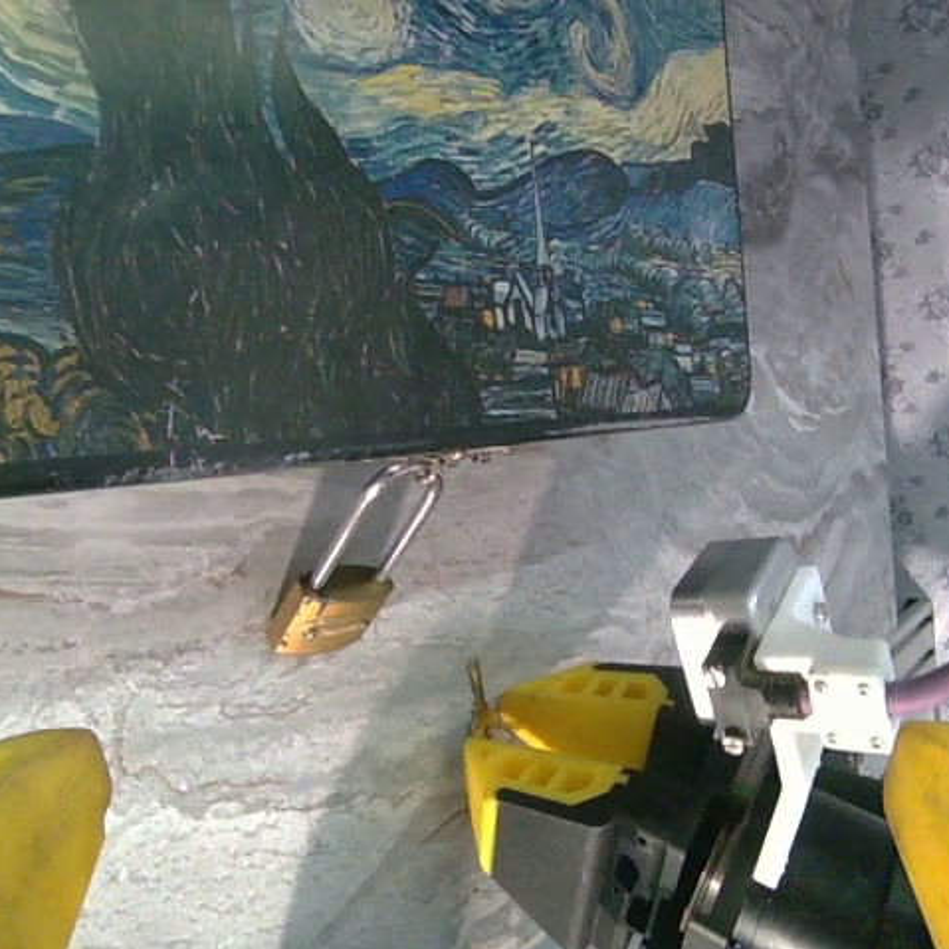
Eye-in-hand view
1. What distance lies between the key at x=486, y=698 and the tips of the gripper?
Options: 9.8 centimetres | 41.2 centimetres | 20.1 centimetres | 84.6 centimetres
20.1 centimetres
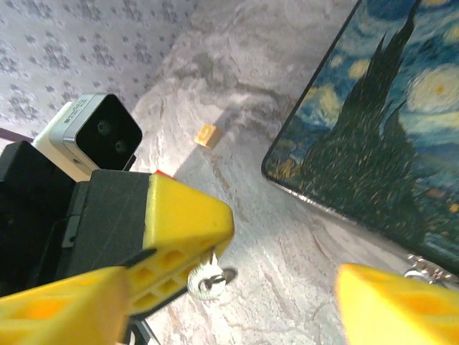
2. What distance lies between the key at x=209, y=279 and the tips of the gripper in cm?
2.7 centimetres
